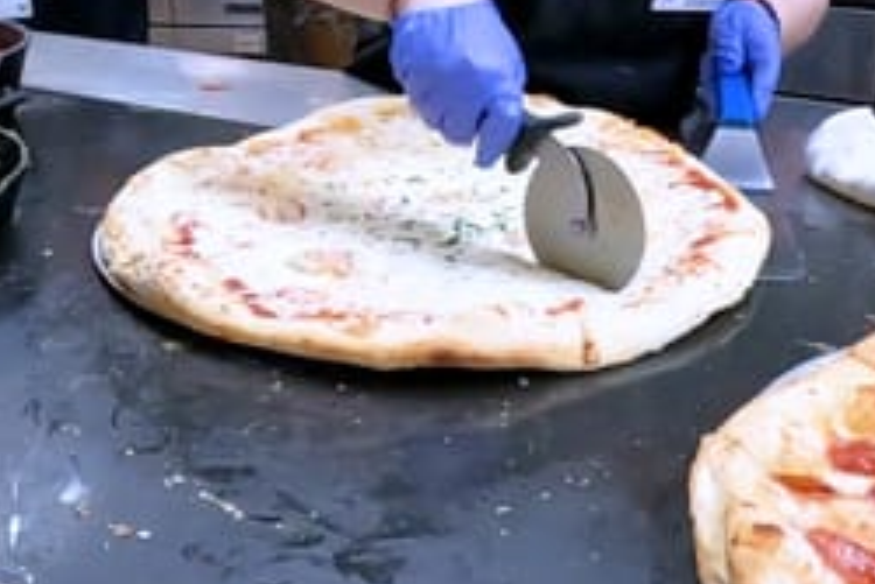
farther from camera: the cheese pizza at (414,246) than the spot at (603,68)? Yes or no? no
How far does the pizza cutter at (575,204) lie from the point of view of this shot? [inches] That's 39 in.
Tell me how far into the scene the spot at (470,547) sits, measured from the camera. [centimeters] Maybe 70 cm.
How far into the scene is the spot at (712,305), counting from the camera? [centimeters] It's about 93 cm away.
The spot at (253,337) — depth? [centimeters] 88 cm, roughly.
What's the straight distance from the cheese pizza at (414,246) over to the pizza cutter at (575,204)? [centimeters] approx 13 cm
